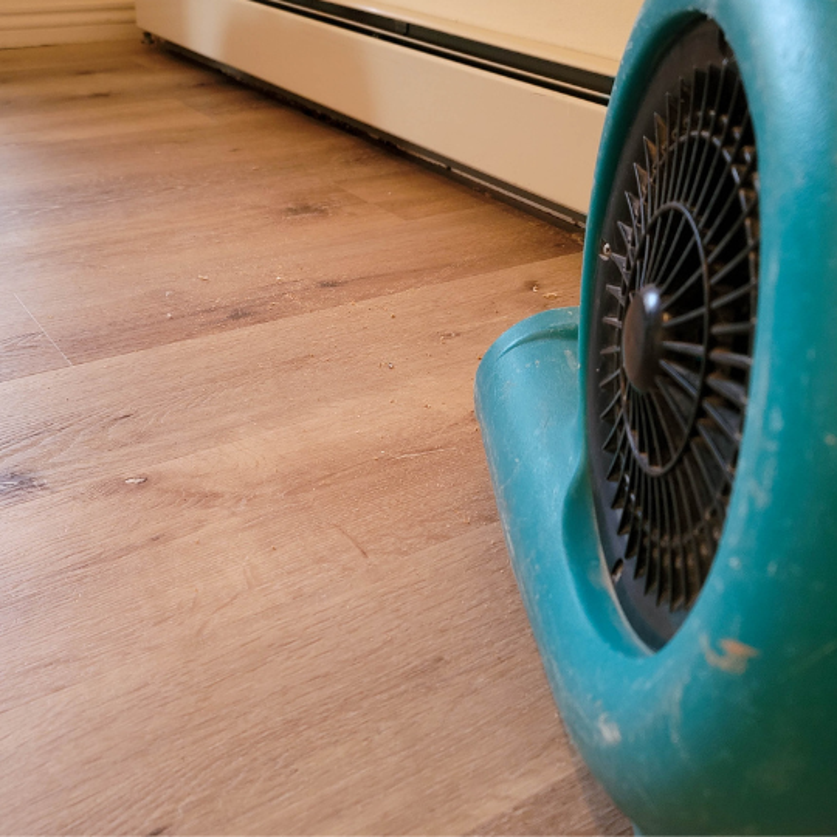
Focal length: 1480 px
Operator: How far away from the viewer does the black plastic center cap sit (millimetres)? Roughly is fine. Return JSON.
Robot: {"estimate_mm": 646}
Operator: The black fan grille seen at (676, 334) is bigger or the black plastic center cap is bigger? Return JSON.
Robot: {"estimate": "black fan grille"}
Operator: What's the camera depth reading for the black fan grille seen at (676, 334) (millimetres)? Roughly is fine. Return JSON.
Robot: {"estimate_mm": 624}
